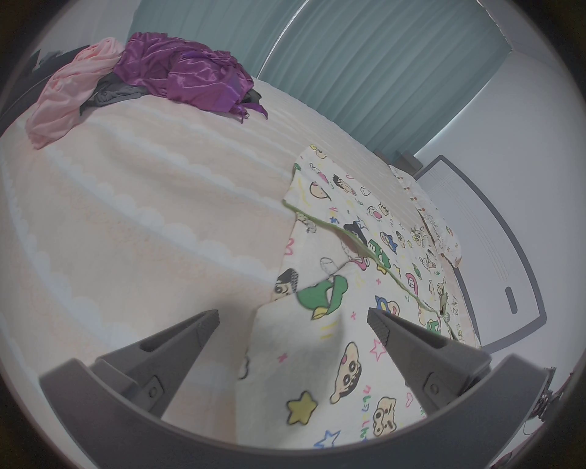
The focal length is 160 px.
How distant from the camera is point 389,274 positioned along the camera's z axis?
20.1cm

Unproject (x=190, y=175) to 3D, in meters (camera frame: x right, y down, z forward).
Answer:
(-0.099, -0.058, 0.134)

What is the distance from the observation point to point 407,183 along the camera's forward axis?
855 mm

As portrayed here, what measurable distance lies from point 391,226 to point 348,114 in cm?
134.9

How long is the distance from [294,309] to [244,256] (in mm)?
57

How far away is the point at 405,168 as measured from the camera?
50.51 inches

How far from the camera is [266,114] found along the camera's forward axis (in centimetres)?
32.2

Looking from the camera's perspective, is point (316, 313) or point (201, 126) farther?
point (201, 126)

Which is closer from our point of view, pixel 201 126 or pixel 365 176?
pixel 201 126

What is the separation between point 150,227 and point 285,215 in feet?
0.406

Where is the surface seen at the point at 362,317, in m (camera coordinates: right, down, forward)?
(0.071, 0.083, 0.139)

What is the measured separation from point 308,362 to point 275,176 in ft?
0.667

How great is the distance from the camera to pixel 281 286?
12.0 centimetres

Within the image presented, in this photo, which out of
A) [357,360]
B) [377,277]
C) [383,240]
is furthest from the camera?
[383,240]

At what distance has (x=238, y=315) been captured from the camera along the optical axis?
0.094 m

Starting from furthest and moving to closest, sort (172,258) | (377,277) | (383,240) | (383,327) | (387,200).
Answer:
(387,200) → (383,240) → (377,277) → (172,258) → (383,327)

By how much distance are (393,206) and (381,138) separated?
1.313 m

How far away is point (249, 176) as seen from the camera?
17.6 cm

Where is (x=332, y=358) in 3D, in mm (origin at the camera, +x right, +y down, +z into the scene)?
(32, 98, 103)

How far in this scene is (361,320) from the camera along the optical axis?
0.448 ft

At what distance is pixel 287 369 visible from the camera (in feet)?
0.280

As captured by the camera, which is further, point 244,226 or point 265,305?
point 244,226

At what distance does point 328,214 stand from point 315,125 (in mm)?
544
